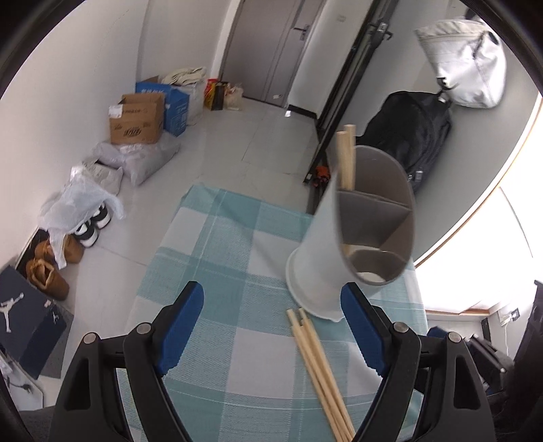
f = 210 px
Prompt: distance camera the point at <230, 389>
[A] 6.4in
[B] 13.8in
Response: A

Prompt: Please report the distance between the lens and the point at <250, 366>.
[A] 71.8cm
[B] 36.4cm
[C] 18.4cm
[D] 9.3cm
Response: C

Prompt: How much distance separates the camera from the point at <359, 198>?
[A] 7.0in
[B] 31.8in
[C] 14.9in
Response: A

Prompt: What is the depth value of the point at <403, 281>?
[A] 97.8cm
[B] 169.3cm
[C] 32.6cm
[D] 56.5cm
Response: C

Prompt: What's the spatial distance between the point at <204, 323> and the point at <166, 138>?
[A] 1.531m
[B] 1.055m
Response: B

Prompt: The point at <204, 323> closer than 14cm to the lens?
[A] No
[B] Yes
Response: A

